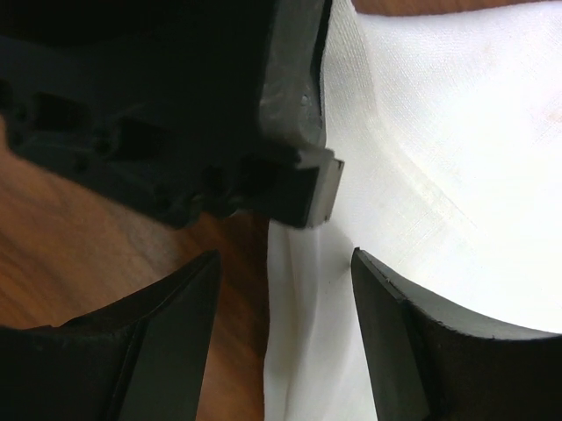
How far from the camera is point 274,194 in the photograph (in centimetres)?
4.6

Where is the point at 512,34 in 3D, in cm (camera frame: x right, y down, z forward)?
(11.0, -8.9, 16.7)

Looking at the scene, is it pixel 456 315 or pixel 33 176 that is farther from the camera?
pixel 33 176

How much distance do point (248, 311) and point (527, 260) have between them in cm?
16.0

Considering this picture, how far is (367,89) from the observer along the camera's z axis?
0.16 m

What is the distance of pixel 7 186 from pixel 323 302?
0.16 m

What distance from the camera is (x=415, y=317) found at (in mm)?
79

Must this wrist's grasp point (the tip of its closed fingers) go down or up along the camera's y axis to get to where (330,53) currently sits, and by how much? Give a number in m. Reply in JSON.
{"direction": "up", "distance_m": 0.093}

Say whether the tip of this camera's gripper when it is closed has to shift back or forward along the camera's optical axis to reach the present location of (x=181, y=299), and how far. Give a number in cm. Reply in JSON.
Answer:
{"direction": "back", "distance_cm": 5.3}

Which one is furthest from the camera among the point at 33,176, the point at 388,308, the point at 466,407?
the point at 33,176

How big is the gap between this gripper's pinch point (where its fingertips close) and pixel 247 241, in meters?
0.03

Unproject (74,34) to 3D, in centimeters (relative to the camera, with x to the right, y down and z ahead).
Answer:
(-2.8, -2.4, 4.5)

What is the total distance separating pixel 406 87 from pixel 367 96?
0.79 inches

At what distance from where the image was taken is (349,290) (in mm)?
181

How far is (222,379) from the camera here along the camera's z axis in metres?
0.19

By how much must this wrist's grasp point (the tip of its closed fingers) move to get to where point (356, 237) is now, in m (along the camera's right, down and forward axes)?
(0.037, -0.007, 0.029)

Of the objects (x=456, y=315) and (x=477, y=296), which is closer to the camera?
(x=456, y=315)

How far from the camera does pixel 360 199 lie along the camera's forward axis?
17.5cm

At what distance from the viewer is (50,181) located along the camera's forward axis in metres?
0.15

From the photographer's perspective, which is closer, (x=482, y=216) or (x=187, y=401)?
(x=187, y=401)

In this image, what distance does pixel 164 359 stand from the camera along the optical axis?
0.276 ft

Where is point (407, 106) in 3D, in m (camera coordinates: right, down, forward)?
(0.058, -0.054, 0.168)

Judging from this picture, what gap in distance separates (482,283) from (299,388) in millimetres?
118

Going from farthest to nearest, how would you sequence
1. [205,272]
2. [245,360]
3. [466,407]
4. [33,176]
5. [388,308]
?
[245,360], [33,176], [205,272], [388,308], [466,407]

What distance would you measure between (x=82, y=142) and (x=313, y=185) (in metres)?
0.04

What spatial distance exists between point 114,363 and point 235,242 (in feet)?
0.37

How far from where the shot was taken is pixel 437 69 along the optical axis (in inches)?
6.56
